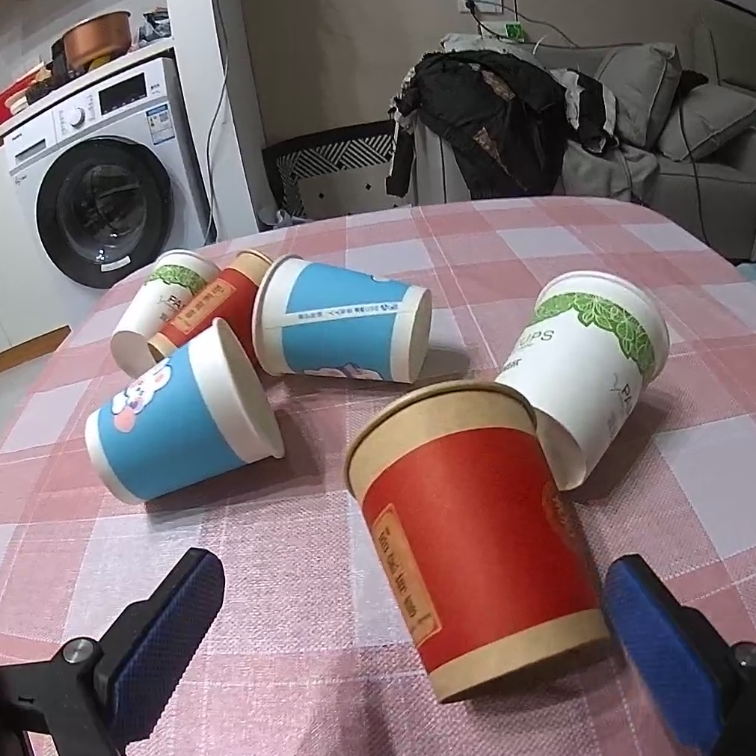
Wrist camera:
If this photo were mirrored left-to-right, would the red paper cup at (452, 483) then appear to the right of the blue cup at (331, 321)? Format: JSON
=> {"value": "no"}
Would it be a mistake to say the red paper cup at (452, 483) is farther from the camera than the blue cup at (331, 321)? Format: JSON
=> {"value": "yes"}
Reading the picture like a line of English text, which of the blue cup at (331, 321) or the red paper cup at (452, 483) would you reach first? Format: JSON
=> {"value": "the blue cup"}
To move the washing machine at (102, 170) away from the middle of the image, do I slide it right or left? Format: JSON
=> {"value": "left"}
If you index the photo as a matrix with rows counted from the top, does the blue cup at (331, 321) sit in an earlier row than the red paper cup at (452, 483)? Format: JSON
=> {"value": "yes"}
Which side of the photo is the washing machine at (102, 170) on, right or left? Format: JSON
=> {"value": "left"}
